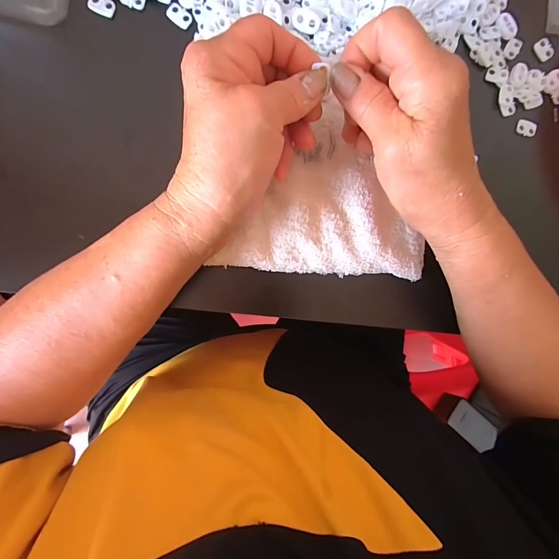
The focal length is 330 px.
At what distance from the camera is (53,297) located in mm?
201

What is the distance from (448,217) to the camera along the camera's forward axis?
193mm

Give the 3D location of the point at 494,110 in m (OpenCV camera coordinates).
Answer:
(0.197, -0.154, 0.292)

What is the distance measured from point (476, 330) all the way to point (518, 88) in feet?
0.735

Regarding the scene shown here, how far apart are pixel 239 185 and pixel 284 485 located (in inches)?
6.73

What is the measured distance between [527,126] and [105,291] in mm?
373

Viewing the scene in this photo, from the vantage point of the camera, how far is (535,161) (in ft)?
1.005

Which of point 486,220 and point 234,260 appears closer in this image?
point 486,220

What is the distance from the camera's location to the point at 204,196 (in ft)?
0.596

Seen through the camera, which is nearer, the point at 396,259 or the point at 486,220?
the point at 486,220

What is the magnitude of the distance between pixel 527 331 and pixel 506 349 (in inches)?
0.77

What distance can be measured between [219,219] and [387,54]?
128 millimetres

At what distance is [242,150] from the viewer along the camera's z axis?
0.566 feet

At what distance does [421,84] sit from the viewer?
0.163 meters

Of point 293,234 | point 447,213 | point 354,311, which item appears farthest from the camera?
point 354,311

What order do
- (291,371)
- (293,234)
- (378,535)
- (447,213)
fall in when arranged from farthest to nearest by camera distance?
(291,371) > (293,234) > (447,213) > (378,535)

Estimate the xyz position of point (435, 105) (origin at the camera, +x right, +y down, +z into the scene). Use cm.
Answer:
(7.8, -8.7, 16.2)

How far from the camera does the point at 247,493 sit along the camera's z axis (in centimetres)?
18.1

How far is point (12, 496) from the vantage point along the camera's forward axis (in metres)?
0.185

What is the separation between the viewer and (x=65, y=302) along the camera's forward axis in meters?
0.200

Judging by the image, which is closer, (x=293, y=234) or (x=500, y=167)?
(x=293, y=234)

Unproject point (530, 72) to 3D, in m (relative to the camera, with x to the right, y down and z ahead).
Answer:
(0.225, -0.184, 0.285)

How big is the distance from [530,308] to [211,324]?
38.4 cm
